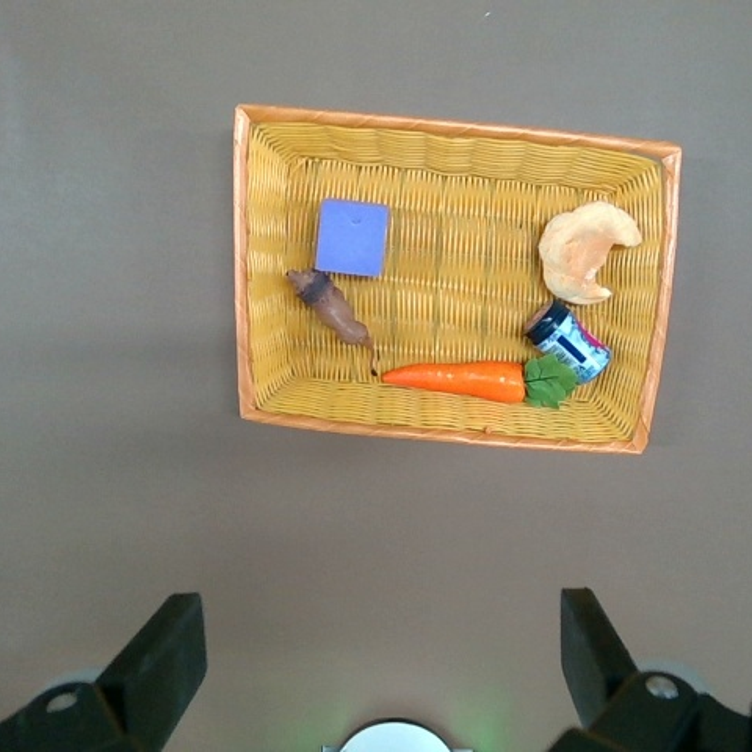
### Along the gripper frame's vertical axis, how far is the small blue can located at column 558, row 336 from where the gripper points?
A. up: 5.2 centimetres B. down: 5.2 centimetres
A

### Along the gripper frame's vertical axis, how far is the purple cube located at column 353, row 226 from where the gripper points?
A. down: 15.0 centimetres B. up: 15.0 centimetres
B

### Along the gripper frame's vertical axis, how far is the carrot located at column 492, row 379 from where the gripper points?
Up: 0.8 centimetres

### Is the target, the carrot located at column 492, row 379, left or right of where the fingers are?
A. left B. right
B

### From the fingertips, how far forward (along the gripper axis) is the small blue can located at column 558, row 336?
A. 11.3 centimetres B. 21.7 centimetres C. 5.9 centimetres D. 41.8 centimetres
D

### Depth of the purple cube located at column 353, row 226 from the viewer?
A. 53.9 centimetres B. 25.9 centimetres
A

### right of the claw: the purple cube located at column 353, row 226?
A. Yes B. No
B

